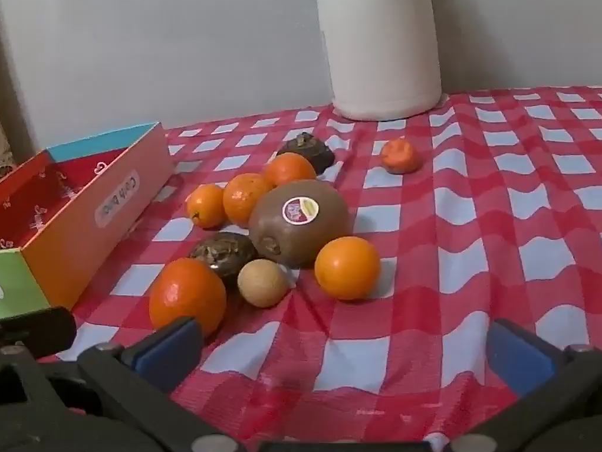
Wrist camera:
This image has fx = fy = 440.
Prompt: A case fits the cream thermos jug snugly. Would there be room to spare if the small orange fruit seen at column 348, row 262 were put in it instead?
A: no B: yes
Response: B

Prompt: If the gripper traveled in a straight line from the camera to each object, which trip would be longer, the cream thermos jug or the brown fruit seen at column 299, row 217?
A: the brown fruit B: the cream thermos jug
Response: B

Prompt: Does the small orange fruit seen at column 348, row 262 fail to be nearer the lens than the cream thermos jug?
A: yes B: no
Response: B

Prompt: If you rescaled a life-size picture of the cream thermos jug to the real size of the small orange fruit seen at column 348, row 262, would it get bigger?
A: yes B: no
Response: B

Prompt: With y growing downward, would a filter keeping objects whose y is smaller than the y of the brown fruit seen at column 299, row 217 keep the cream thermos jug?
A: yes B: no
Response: A

